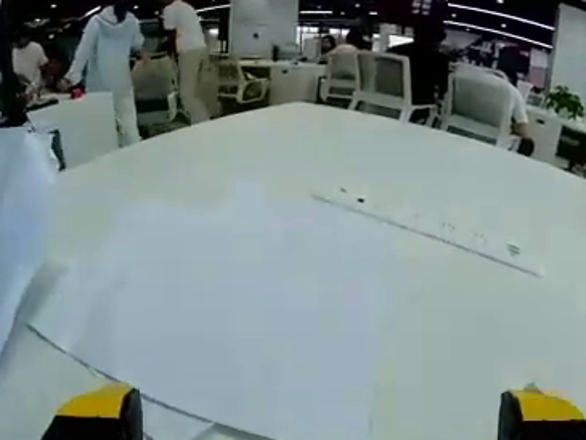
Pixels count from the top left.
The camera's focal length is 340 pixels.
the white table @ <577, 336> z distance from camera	8 inches.
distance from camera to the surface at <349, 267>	12 inches.
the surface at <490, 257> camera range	13 inches.
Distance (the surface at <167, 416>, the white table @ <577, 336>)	13 inches.
